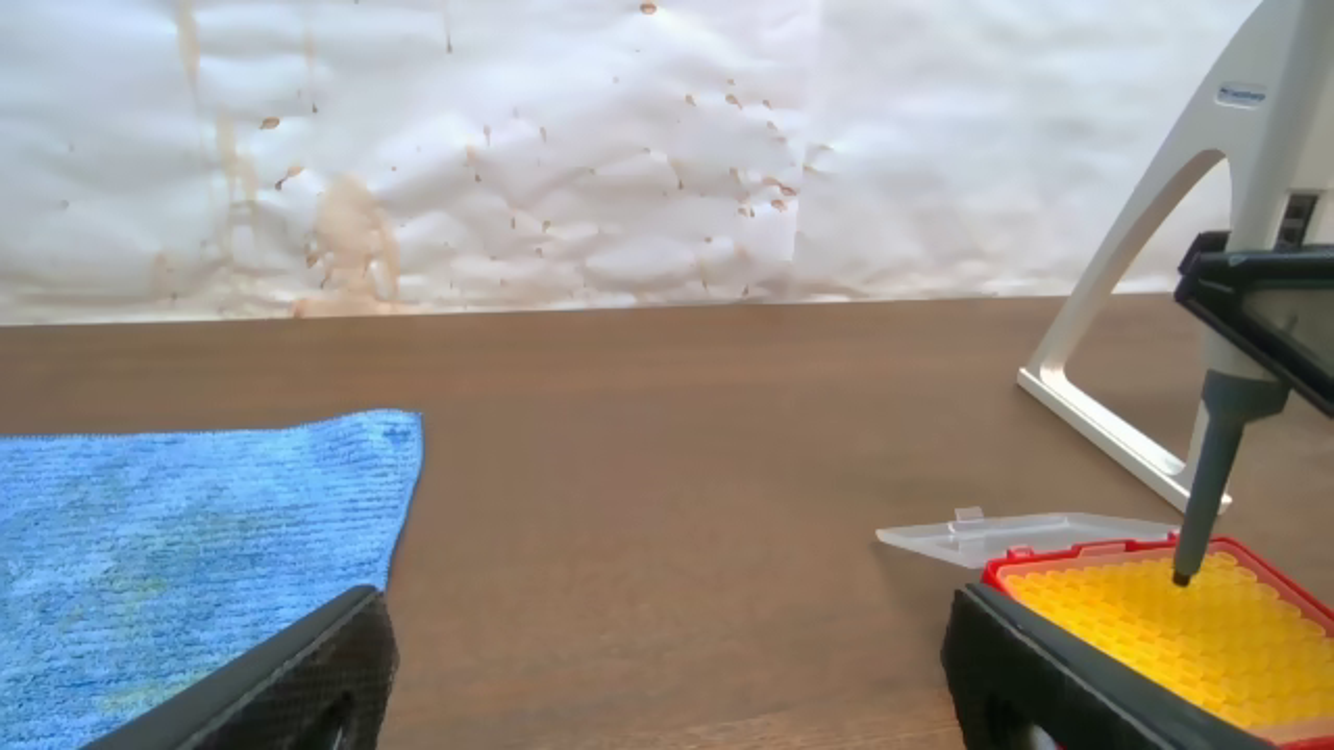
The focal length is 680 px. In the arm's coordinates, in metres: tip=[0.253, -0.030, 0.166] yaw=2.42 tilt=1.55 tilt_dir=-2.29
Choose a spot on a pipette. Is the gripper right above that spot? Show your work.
Pipette: pixel (1234, 396)
Spot straight below the gripper: below the image
Gap right in the image ≈ 0.166 m
Gap up in the image ≈ 0.114 m
Image right, in the arm's axes = (cos(yaw), sin(yaw)) = (cos(2.42), sin(2.42)) = (-0.751, 0.661)
Image up, in the arm's axes = (-sin(yaw), cos(yaw)) = (-0.661, -0.751)
Move = gap right · image right + gap up · image up = 0.166 · (-0.751, 0.661) + 0.114 · (-0.661, -0.751) = (-0.200, 0.024) m
New position = tip + move = (0.253, -0.030) + (-0.200, 0.024) = (0.053, -0.006) m
Length of the move = √((-0.200)² + 0.024²) = 0.201 m
Lined up (within 0.02 m)? 0.201 ≥ 0.02, so no
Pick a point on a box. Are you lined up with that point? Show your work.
Box: pixel (1168, 613)
Spot straight below the gripper: below the image
Gap right in the image ≈ 0.198 m
Gap up in the image ≈ 0.129 m
Image right, in the arm's axes = (cos(yaw), sin(yaw)) = (cos(2.42), sin(2.42)) = (-0.751, 0.661)
Image up, in the arm's axes = (-sin(yaw), cos(yaw)) = (-0.661, -0.751)
Move = gap right · image right + gap up · image up = 0.198 · (-0.751, 0.661) + 0.129 · (-0.661, -0.751) = (-0.234, 0.034) m
New position = tip + move = (0.253, -0.030) + (-0.234, 0.034) = (0.019, 0.004) m
Length of the move = √((-0.234)² + 0.034²) = 0.236 m
Lined up (within 0.02 m)? 0.236 ≥ 0.02, so no
